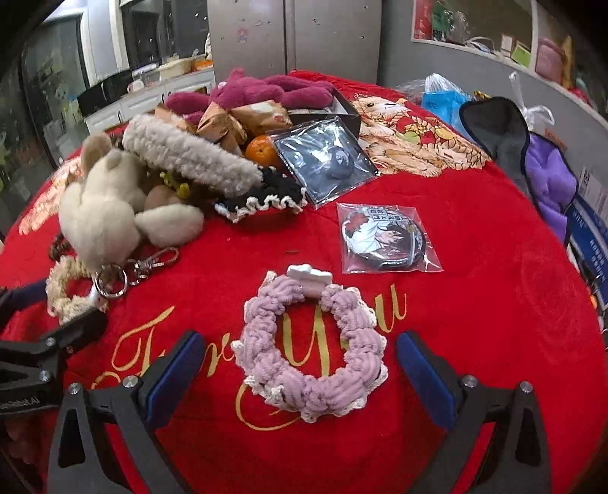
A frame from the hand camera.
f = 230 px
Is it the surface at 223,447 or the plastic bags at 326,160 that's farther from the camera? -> plastic bags at 326,160
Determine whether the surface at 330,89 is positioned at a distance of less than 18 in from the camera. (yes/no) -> yes
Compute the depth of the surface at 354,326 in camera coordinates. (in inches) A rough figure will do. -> 4
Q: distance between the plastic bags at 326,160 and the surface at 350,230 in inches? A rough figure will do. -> 3
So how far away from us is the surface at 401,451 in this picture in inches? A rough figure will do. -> 3
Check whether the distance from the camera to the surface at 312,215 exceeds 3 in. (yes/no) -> yes
